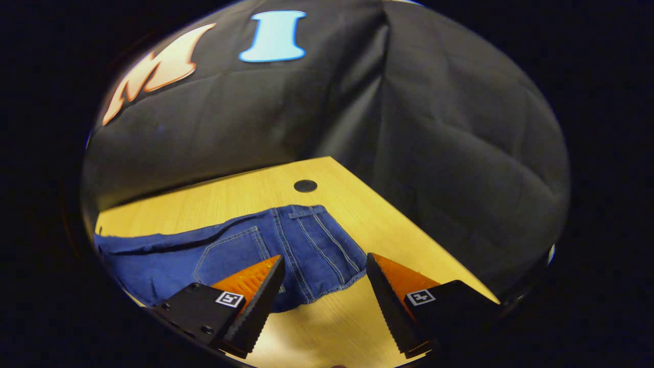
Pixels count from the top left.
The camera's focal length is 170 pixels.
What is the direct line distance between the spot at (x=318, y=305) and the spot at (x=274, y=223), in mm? Approximately 159 mm.
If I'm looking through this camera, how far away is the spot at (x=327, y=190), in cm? That's 36 cm.
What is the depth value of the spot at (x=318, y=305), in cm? The depth is 14 cm.
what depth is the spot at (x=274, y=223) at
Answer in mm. About 248 mm.
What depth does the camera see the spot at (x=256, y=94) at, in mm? Estimated at 301 mm.
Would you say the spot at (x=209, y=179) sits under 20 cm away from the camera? No
